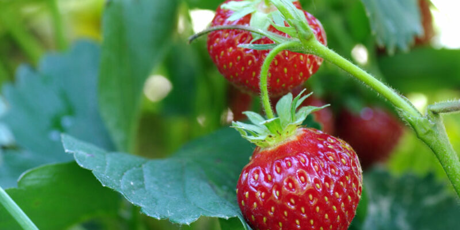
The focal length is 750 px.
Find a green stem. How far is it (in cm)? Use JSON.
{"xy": [363, 77], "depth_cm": 16.0}
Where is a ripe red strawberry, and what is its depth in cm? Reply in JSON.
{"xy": [370, 133], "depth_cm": 31.5}
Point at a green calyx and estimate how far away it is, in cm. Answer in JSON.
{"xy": [276, 124], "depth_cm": 17.5}
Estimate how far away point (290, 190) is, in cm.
16.8
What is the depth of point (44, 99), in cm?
26.8
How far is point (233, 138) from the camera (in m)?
0.216
